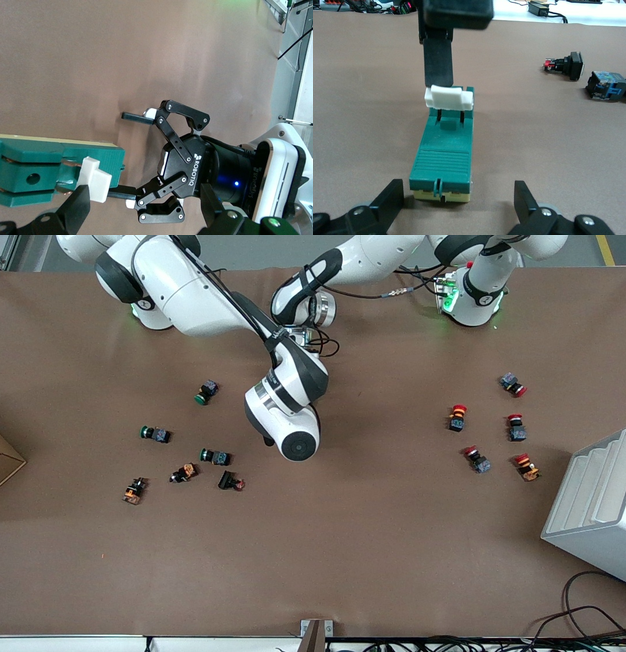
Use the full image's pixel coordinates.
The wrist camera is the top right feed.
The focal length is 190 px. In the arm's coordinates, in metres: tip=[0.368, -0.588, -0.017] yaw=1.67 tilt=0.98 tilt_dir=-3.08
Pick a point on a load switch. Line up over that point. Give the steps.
Load switch: pixel (442, 152)
Spot straight below the gripper: (459, 191)
Offset right in the image ≈ -0.014 m
Offset up in the image ≈ 0.012 m
Image right, in the arm's axes = (cos(yaw), sin(yaw)) = (cos(1.67), sin(1.67)) = (-0.099, 0.995)
Image up, in the arm's axes = (-sin(yaw), cos(yaw)) = (-0.995, -0.099)
Move = offset right * image right + offset up * image up = -0.014 * (-0.099, 0.995) + 0.012 * (-0.995, -0.099) = (-0.011, -0.015) m
Goal = tip + move = (0.368, -0.588) + (-0.011, -0.015) = (0.357, -0.603) m
Distance to move = sqrt((-0.011)^2 + (-0.015)^2) = 0.019 m
Already lined up (within 0.02 m)? 0.019 < 0.02, so yes
